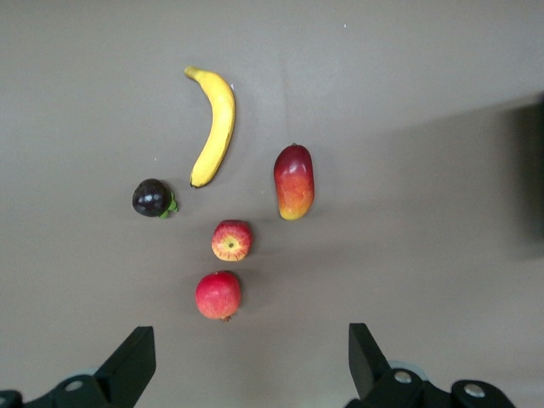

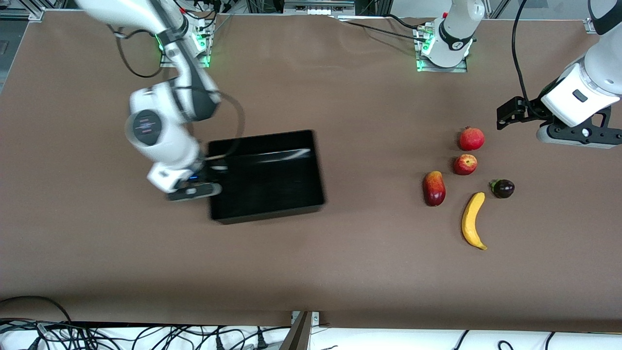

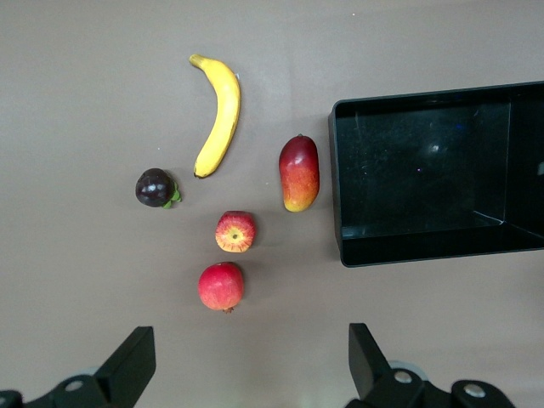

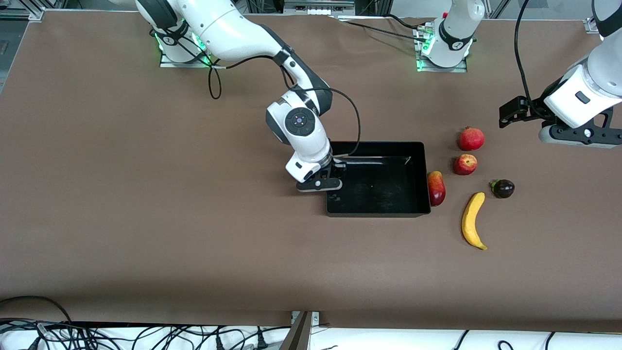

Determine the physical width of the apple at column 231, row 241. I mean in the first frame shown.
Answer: To fit around the apple at column 231, row 241, the fingers should spread 65 millimetres.
